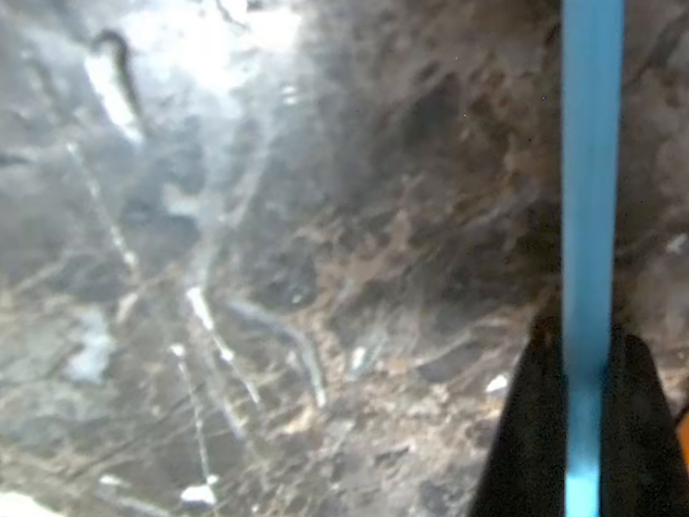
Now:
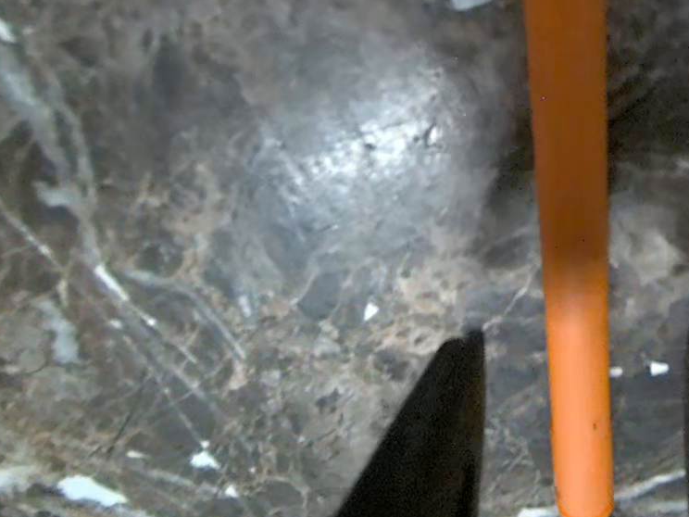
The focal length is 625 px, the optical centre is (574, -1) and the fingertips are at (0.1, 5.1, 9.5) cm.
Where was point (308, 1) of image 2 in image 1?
[642, 88]
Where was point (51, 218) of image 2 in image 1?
[162, 226]
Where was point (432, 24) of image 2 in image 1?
out of view
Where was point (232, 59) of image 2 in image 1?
[517, 120]
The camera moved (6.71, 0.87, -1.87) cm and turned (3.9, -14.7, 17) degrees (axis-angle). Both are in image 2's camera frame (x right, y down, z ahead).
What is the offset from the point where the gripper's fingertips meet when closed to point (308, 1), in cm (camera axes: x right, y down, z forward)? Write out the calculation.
Match in image 1: (642, 88)
Lens distortion: small
With the camera's turn undone = (642, 88) rotated by (-3.9, 14.7, -17) degrees = (845, 88)
Shift in x = 845 − 308 = 537 px
Pixels from centre = 845 − 574 = 271 px
Depth = (focal length × move right − pixels from centre × move ahead) / shift = (625 × 6.71 − 271 × (-1.87)) / 537 = (4193.75 − (-506.77)) / 537 = 4700.52 / 537 = 8.8 cm
Right of the camera = (x − centre x) × depth / focal length = (308 − 574) × 8.8 / 625 = -3.7 cm
Down from the camera = (y − centre y) × depth / focal length = (1 − (-1)) × 8.8 / 625 = 0.0 cm
From the fingertips = (right, down, depth) − fingertips = (-3.7, 0.0, 8.8) − (0.1, 5.1, 9.5) = (-3.8, -5.1, -0.7) cm
Between the fingers? no
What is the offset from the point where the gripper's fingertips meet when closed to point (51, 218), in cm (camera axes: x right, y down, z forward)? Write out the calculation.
Match in image 1: (162, 226)
Lens distortion: small
With the camera's turn undone = (162, 226) rotated by (-3.9, 14.7, -17) degrees = (431, 328)
Shift in x = 431 − 51 = 380 px
Pixels from centre = 431 − 574 = -143 px
Depth = (focal length × move right − pixels from centre × move ahead) / shift = (625 × 6.71 − (-143) × (-1.87)) / 380 = (4193.75 − 267.41) / 380 = 3926.34 / 380 = 10.3 cm
Right of the camera ≈ -8.7 cm
Down from the camera ≈ 3.4 cm
From the fingertips = (right, down, depth) − fingertips = (-8.7, 3.4, 10.3) − (0.1, 5.1, 9.5) = (-8.8, -1.7, 0.8) cm
Between the fingers? no
